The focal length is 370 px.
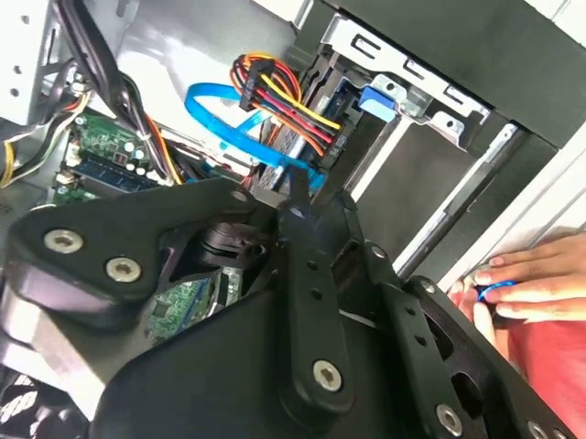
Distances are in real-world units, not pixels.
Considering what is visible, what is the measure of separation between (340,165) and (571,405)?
563 mm

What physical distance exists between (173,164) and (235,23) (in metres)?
0.12

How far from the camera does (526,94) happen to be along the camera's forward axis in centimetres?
15.3

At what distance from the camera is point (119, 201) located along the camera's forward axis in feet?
0.27

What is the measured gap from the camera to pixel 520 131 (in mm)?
165

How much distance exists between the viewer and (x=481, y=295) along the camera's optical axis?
41.1cm

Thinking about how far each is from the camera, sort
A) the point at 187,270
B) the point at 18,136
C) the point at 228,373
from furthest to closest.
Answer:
1. the point at 18,136
2. the point at 187,270
3. the point at 228,373

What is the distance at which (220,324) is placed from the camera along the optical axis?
71 millimetres

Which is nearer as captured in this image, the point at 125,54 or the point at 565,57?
the point at 565,57

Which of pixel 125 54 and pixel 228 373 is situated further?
pixel 125 54

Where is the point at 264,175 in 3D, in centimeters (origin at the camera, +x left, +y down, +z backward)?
(1.9, -2.9, -25.0)

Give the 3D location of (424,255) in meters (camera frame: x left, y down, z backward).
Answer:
(-0.071, 0.020, -0.195)

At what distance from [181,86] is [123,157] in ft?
0.26

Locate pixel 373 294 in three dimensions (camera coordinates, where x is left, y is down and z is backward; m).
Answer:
(-0.023, 0.022, -0.102)

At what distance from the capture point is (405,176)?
26.6cm

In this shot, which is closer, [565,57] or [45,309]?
[45,309]

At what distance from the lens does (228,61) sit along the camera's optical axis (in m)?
0.30

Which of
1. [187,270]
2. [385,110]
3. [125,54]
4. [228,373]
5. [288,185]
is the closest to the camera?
[228,373]

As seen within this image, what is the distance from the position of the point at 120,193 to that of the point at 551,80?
0.30 m

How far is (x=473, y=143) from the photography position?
0.17 m

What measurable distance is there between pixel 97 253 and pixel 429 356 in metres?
0.07

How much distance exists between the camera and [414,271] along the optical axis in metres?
0.20
